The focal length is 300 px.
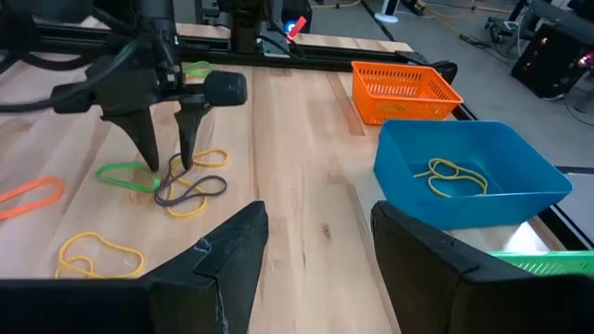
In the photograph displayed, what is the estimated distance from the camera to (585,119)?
2.450 m

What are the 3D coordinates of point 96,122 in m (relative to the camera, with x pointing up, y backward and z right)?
(0.055, -0.395, -0.263)

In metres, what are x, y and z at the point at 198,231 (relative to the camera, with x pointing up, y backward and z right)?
(-0.066, -0.296, -0.096)

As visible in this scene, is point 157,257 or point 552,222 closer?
point 157,257

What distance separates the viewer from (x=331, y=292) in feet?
0.881

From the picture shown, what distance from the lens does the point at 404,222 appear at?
87 mm

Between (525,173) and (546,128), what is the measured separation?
2518 millimetres

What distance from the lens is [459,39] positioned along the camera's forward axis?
3.553 m

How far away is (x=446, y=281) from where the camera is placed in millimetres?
64

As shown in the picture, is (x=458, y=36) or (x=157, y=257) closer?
(x=157, y=257)

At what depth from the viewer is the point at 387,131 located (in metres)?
0.370

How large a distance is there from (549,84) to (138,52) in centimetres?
335.1

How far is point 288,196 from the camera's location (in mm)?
344

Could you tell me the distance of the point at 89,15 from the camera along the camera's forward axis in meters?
0.229

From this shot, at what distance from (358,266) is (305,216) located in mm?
75

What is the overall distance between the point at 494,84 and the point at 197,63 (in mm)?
3013

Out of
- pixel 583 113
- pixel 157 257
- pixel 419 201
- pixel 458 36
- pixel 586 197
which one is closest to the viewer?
pixel 157 257
